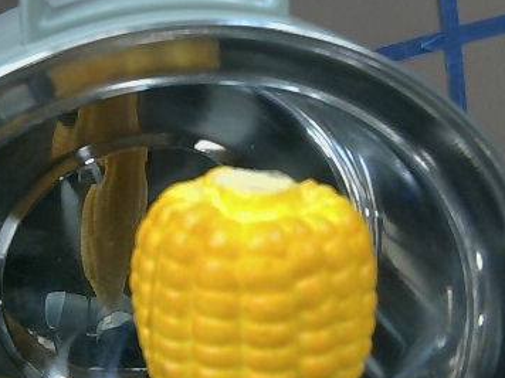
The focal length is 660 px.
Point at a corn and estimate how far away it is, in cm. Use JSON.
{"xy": [254, 264], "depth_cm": 11.1}
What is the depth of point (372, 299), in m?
0.124
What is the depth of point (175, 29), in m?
0.163
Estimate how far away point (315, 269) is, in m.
0.113
